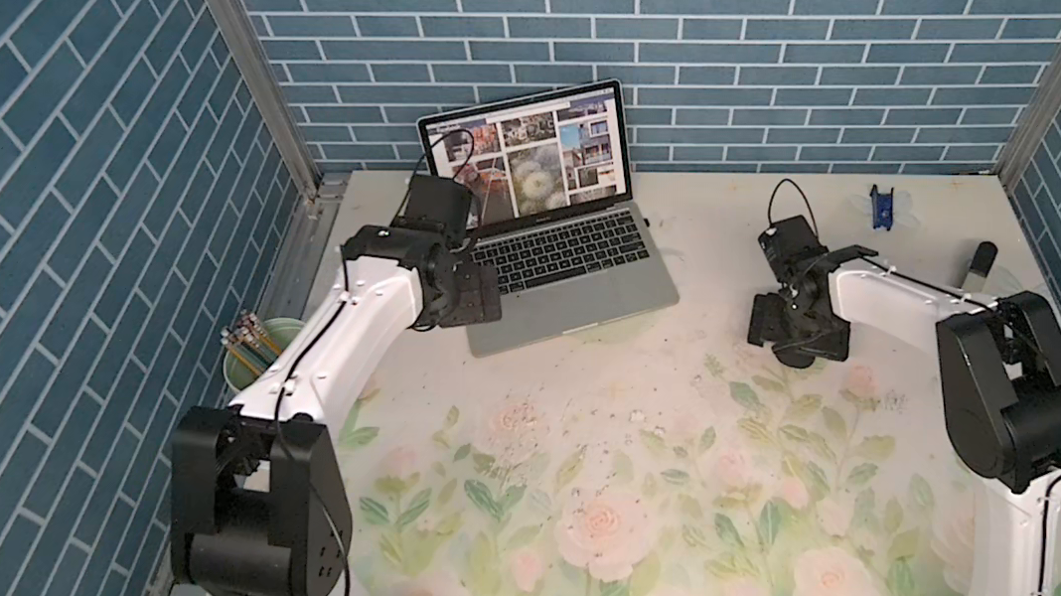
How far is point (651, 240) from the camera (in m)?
1.140
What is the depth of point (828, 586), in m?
0.827
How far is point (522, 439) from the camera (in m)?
0.937
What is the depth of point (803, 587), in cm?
82.3
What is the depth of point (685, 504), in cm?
88.5
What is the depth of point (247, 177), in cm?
108.7
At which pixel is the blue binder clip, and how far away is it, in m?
(883, 204), 1.174 m
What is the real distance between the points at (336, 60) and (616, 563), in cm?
80.7
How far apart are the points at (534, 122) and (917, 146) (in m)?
0.640
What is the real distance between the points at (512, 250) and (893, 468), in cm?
61.4
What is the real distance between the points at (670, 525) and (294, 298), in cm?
65.3
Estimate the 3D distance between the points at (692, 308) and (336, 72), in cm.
64.3
